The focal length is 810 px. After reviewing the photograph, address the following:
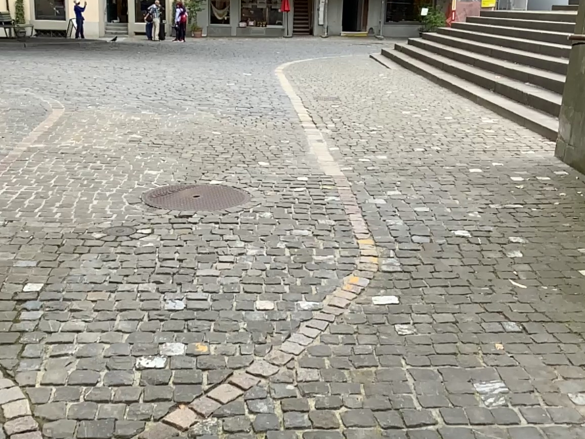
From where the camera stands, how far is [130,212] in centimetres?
491

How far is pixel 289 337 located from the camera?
3341 mm

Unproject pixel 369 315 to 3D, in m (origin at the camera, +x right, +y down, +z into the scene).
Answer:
(0.34, 0.42, 3.58)

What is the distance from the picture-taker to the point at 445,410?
2769 mm

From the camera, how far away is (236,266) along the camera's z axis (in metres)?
4.15

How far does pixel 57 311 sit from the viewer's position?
350 cm

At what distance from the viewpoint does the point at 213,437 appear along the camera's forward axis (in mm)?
2615

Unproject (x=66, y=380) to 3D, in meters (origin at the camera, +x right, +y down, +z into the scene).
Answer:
(-0.82, 0.58, 2.92)

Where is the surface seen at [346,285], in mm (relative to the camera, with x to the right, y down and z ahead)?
(260, 316, 3928)

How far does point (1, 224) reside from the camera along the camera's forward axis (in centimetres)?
460

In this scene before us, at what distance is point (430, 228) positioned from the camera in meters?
4.84

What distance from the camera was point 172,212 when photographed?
4950 mm

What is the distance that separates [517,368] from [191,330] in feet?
4.26
